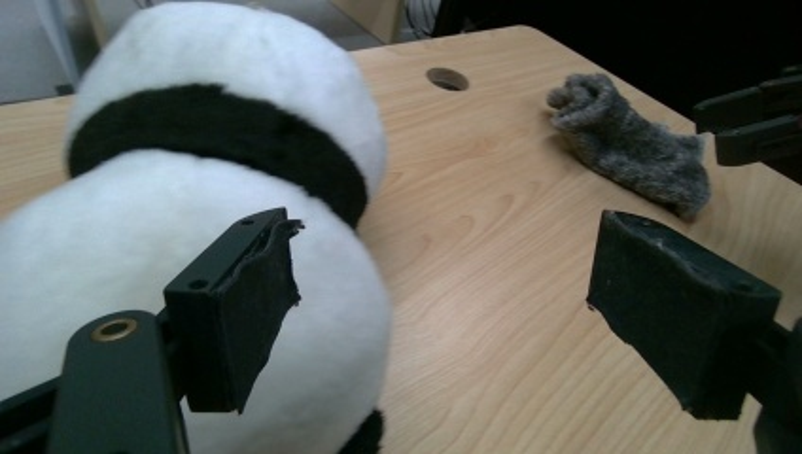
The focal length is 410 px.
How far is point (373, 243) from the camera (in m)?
0.272
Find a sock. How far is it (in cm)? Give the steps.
Position in the image: (634, 146)
Endpoints: (551, 93), (710, 193)
Size in pixels = √((710 − 551)² + (193 − 93)²) = 188 px
True size ≈ 16.5 cm
Distance = focal length × true size ÷ size in pixels = 410 × 16.5 ÷ 188 = 36.0 cm
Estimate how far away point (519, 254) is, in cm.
29.1
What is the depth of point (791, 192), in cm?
42.5
